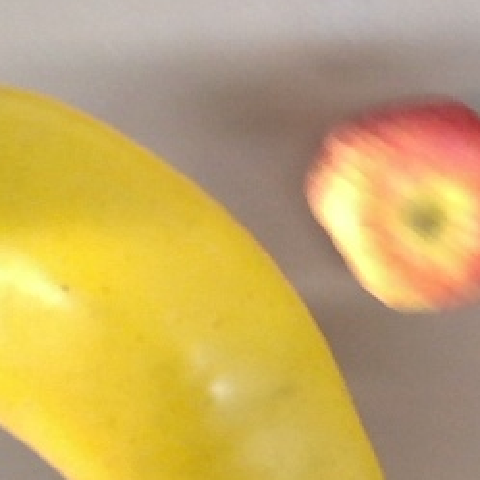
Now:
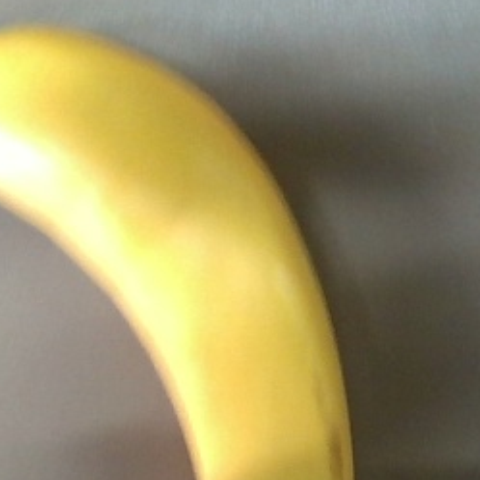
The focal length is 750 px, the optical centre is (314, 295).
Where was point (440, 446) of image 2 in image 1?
hidden
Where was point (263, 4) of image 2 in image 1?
out of view
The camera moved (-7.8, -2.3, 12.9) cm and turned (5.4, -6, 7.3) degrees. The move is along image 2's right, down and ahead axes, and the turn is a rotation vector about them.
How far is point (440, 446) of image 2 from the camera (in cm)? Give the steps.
In image 1: hidden, so can't triangulate
Depth ≈ 17.6 cm
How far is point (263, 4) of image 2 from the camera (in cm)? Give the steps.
In image 1: out of view, so can't triangulate
Depth ≈ 14.8 cm
